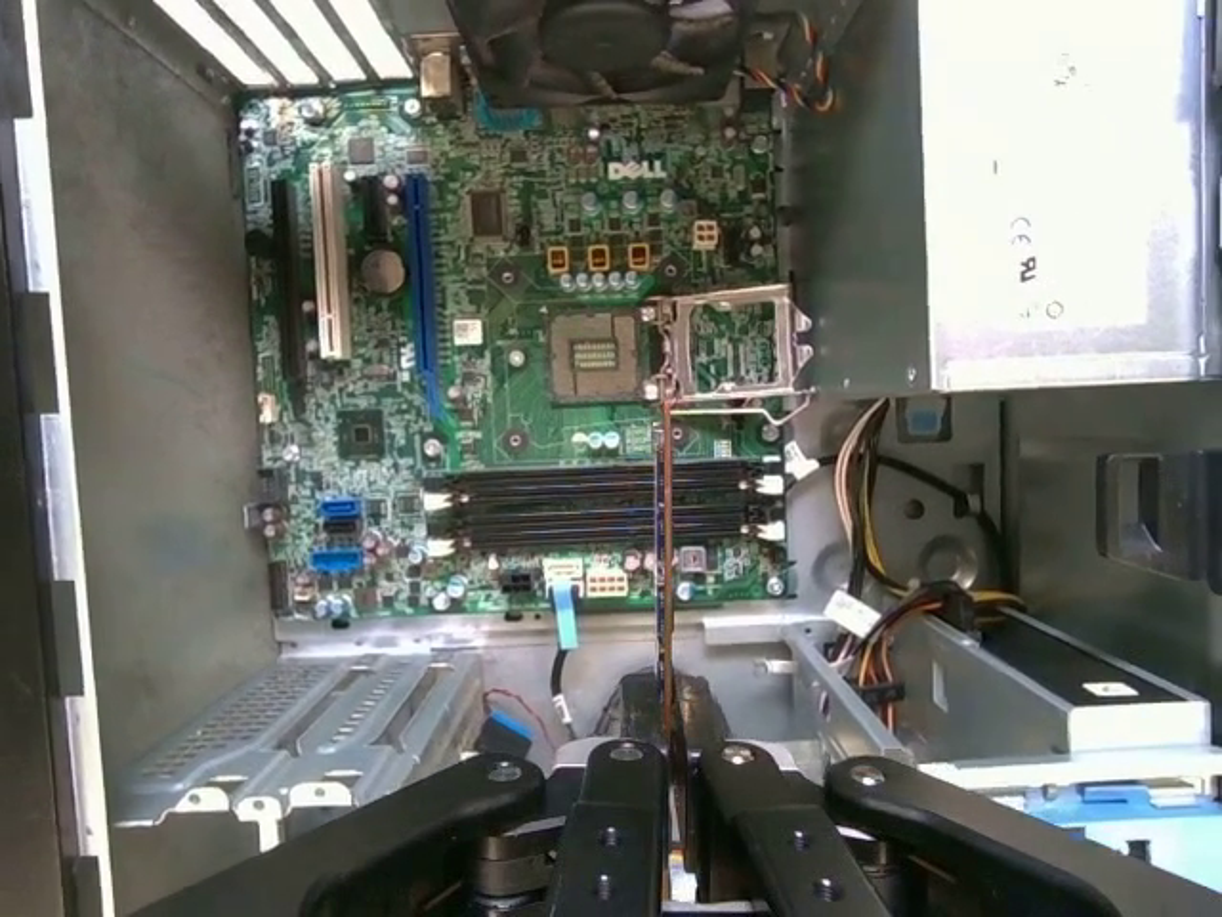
the processor chip at (x=596, y=358) width (real) (mm):
42
range to the processor chip at (x=596, y=358) (mm):
349
